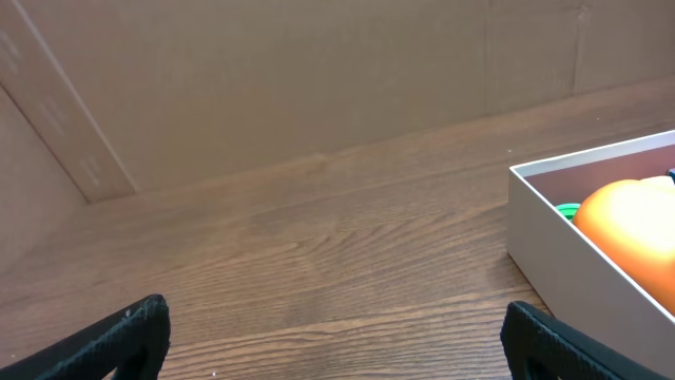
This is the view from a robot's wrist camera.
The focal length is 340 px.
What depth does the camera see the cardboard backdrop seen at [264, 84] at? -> 0.556 meters.
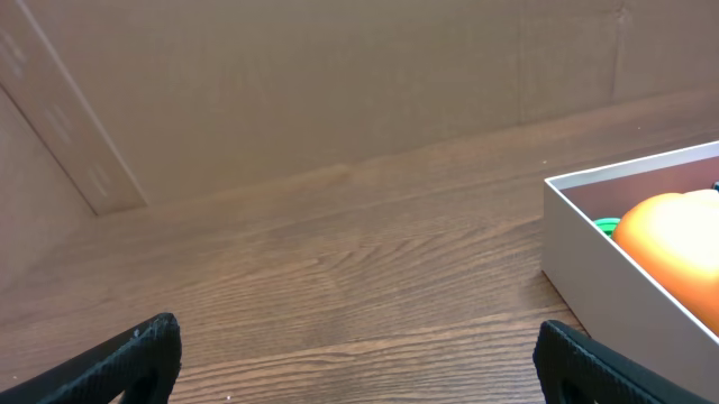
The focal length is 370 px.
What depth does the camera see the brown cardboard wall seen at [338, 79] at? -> 0.548 meters.
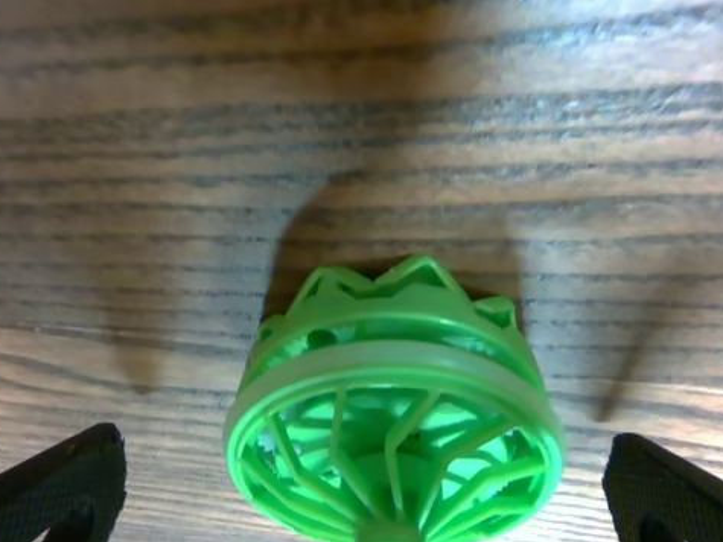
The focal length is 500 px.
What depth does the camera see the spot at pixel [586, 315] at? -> 0.085 meters.
